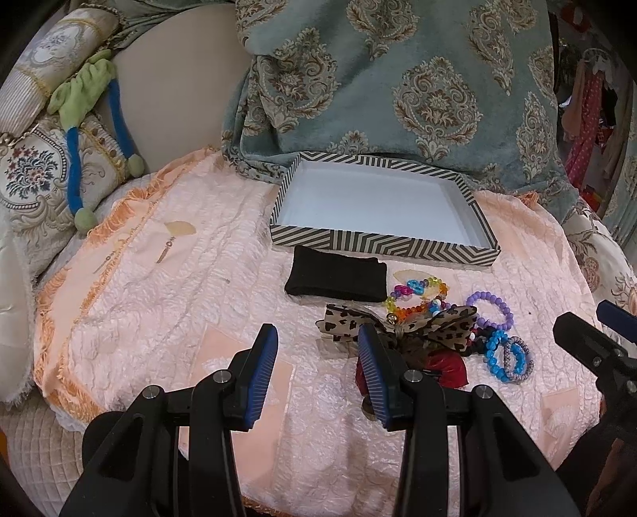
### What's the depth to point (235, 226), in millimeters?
It's about 335 mm away.

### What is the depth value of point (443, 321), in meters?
Depth: 0.193 m.

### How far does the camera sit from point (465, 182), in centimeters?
Estimated at 42.6 cm.

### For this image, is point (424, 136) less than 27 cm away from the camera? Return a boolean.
False

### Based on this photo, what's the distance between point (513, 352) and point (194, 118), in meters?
~0.815 m

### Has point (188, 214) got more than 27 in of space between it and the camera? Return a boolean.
False

